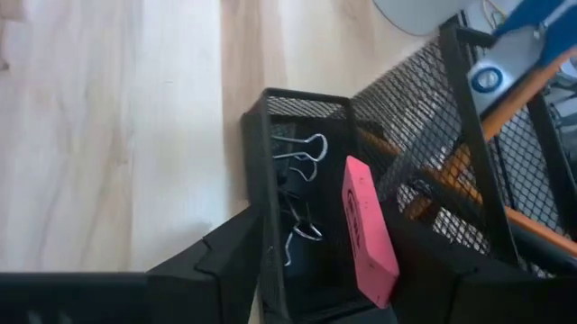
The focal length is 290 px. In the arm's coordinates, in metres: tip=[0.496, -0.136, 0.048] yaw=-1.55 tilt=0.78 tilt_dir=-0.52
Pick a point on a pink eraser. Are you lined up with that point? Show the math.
Pink eraser: at (370, 229)
Where the gripper would land if lowered straight down: (317, 212)
Error right in the image ≈ 0.002 m
Error up in the image ≈ -0.008 m
Image right, in the arm's axes = (cos(yaw), sin(yaw)) = (cos(-1.55), sin(-1.55)) = (0.021, -1.000)
Image up, in the arm's axes = (-sin(yaw), cos(yaw)) = (1.000, 0.021)
Move = error right * image right + error up * image up = 0.002 * (0.021, -1.000) + (-0.008) * (1.000, 0.021) = (-0.008, -0.002) m
Goal = tip + move = (0.496, -0.136) + (-0.008, -0.002) = (0.488, -0.138) m
Length of the move = sqrt((-0.008)^2 + (-0.002)^2) = 0.008 m
Lined up (within 0.02 m)? 0.008 < 0.02, so yes
